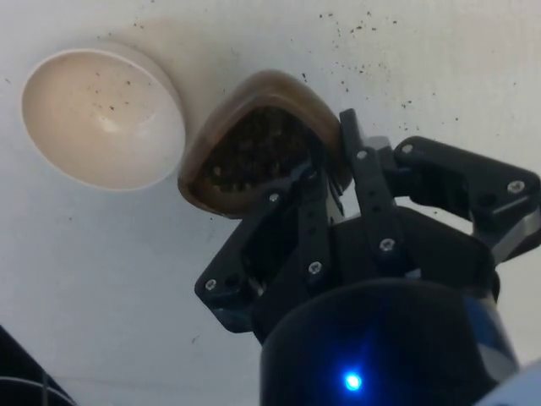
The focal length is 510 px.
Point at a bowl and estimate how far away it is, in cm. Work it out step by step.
Pixel: (101, 116)
Edges: (30, 137), (179, 100)
Apparent size = sqrt((179 - 30)^2 + (137 - 100)^2) = 154 px
True size: about 11.9 cm
Distance = focal length * true size / apparent size = 510 * 11.9 / 154 = 39.4 cm
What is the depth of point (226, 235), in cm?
52.4
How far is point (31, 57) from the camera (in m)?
0.408
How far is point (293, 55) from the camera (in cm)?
39.6
